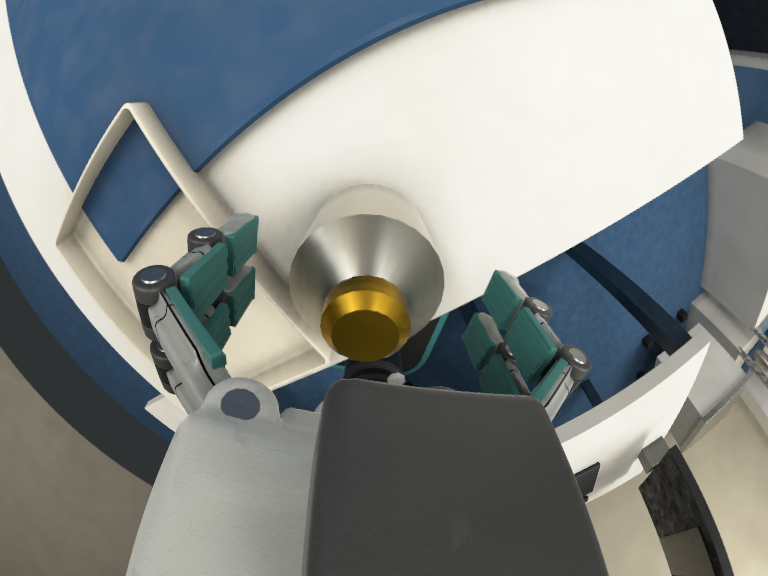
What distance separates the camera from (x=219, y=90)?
0.501 ft

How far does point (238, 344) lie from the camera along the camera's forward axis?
0.282 m

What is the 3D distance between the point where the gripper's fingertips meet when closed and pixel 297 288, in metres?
0.041

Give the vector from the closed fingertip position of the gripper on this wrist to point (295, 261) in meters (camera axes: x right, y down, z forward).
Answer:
(-0.041, -0.011, 0.002)

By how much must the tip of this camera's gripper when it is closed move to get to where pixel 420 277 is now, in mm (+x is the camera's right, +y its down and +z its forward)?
(25, -3, -2)

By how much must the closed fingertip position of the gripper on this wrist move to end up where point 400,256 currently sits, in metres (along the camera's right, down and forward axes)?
(0.014, -0.013, -0.008)

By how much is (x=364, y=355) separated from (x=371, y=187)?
11.9 centimetres

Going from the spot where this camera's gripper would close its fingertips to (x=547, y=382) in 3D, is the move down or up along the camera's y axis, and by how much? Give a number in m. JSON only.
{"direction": "down", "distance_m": 0.031}

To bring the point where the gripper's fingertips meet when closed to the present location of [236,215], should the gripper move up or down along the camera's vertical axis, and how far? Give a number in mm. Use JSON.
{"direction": "up", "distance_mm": 30}

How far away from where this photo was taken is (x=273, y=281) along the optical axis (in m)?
0.228

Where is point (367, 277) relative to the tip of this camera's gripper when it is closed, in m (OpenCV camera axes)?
(-0.001, -0.002, -0.016)

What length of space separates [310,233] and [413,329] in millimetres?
79

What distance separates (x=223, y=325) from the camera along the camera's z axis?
11.1cm

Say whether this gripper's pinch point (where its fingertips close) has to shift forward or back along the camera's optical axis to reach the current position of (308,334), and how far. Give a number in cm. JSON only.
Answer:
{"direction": "forward", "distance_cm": 9.0}

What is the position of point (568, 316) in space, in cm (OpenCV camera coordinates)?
(89.6, 13.8, 124.0)

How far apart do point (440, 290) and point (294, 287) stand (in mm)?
81

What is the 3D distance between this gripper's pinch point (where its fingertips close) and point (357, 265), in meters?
0.016

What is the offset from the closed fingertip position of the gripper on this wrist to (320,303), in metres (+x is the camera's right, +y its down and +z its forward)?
(-0.025, 0.010, -0.004)

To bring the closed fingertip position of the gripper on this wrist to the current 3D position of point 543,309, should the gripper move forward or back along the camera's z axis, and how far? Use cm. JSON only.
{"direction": "back", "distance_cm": 3.2}

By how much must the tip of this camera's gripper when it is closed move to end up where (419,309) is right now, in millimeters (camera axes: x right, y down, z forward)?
(25, 14, 5)
